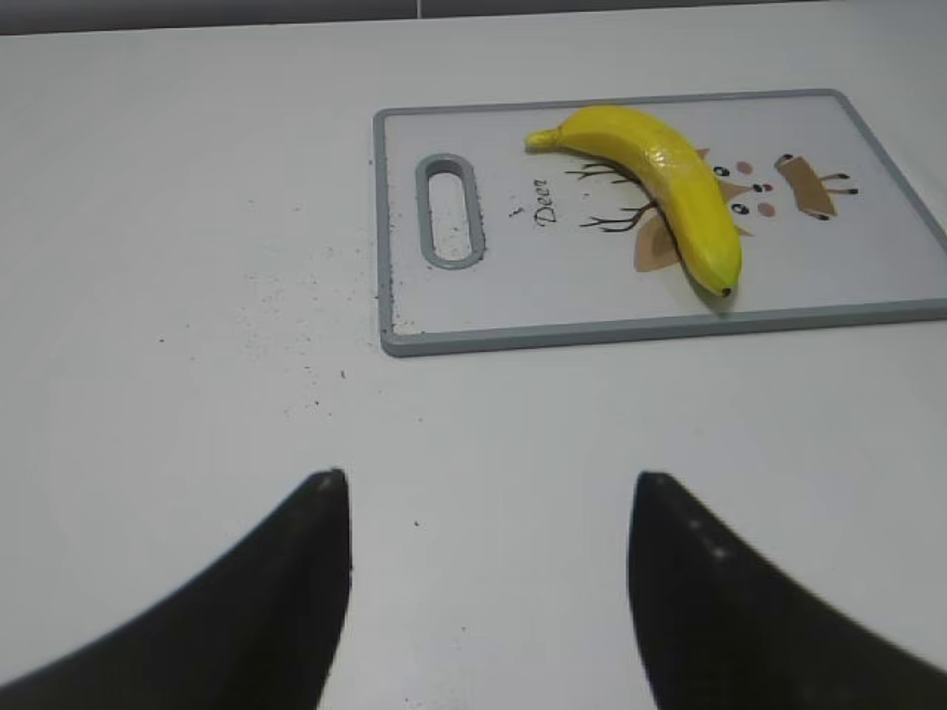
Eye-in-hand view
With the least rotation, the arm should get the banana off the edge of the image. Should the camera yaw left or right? left
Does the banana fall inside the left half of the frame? no
